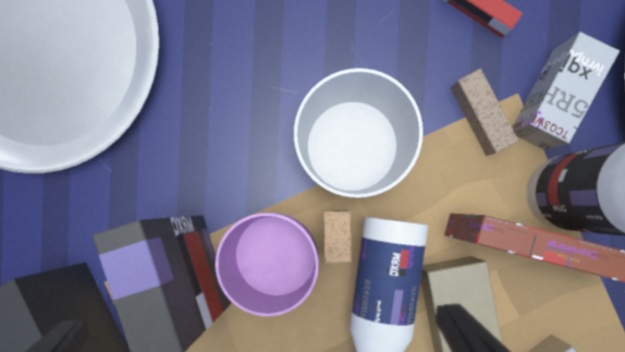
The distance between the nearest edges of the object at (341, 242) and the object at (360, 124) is 1.0 cm.
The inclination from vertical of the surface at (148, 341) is 90 deg.
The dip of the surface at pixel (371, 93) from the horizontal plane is 85 deg.
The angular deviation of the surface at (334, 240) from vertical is 90 deg.
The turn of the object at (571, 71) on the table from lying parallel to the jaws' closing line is 60 deg.
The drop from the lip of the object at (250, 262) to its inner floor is 5.6 cm.
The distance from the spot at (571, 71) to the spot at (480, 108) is 6.2 cm.
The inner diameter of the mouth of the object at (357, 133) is 8.0 cm.
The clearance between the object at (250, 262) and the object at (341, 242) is 0.5 cm.
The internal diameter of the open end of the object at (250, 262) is 6.7 cm.
